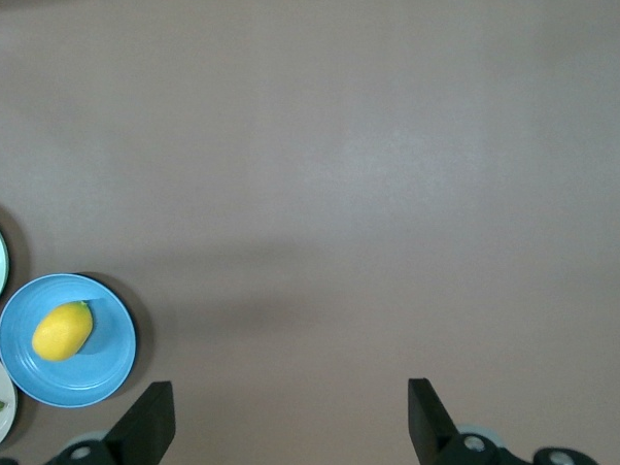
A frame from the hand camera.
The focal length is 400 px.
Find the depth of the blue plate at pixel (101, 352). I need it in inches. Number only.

23.1

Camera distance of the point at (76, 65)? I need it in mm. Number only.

563

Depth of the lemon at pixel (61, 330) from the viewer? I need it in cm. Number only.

53.3

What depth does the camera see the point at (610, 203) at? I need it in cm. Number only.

55.4

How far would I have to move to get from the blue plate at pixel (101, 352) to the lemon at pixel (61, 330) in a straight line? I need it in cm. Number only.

7.5

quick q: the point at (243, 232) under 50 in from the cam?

Yes

